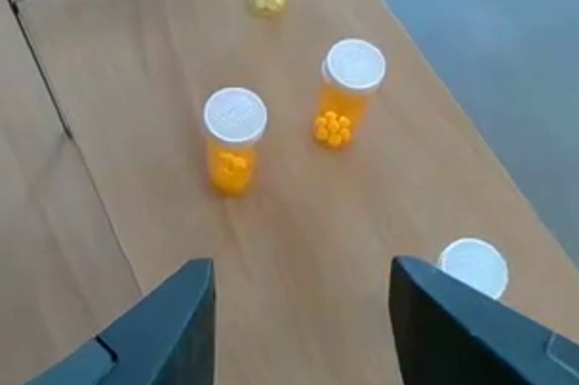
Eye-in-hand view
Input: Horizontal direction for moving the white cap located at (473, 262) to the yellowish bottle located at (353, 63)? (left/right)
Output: Left
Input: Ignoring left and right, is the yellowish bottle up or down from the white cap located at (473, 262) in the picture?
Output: Up
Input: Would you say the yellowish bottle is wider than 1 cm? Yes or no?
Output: Yes
